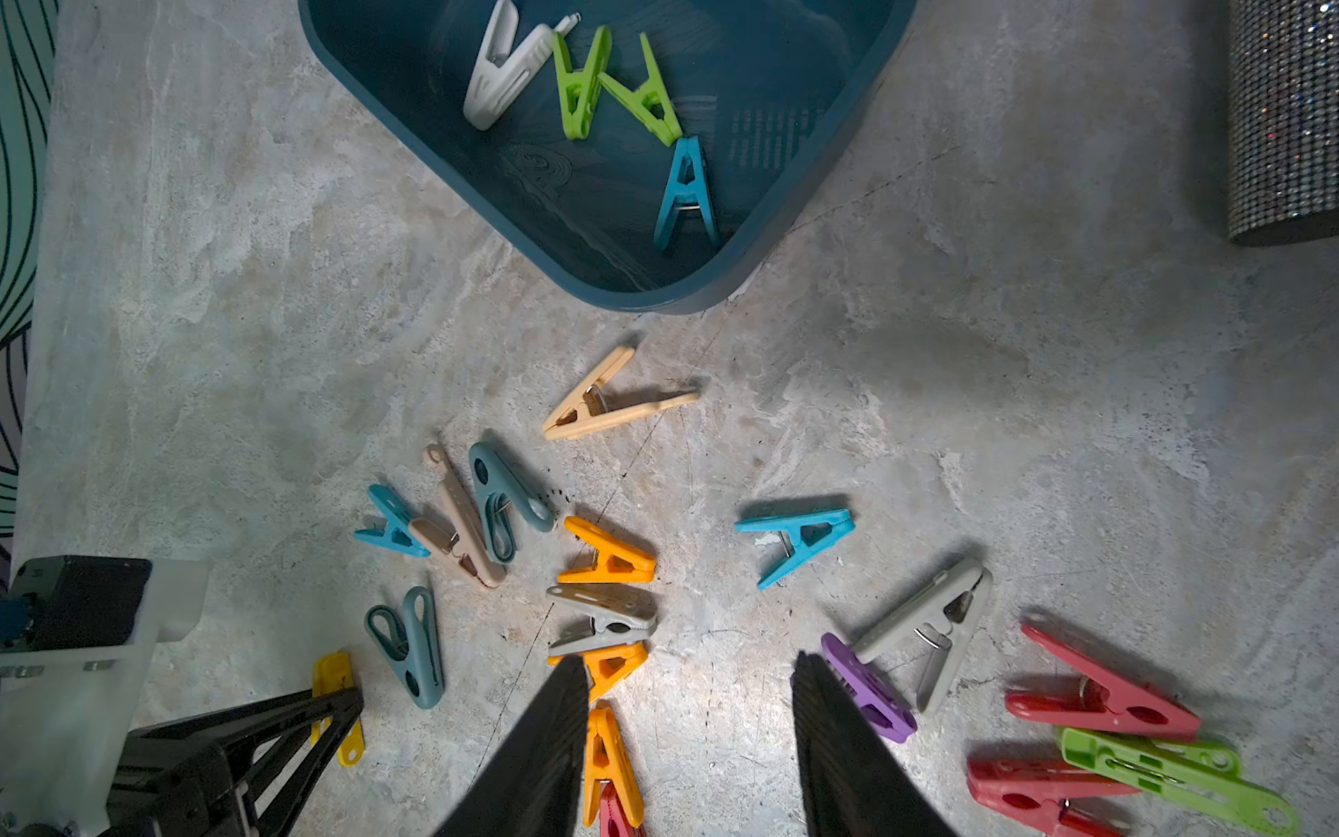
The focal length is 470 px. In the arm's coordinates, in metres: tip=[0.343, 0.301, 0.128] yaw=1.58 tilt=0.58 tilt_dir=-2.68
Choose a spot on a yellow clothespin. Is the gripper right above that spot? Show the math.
Yellow clothespin: pixel (331, 669)
Spot straight below the gripper: (751, 551)
Offset right in the image ≈ -0.236 m
Offset up in the image ≈ -0.077 m
Image right, in the arm's axes = (cos(yaw), sin(yaw)) = (cos(1.58), sin(1.58)) = (-0.009, 1.000)
Image up, in the arm's axes = (-sin(yaw), cos(yaw)) = (-1.000, -0.009)
Move = offset right · image right + offset up · image up = -0.236 · (-0.009, 1.000) + (-0.077) · (-1.000, -0.009) = (0.079, -0.235) m
Goal = tip + move = (0.343, 0.301) + (0.079, -0.235) = (0.422, 0.066) m
Distance to move = √(0.079² + (-0.235)²) = 0.248 m
Lined up (within 0.02 m)? 0.248 ≥ 0.02, so no
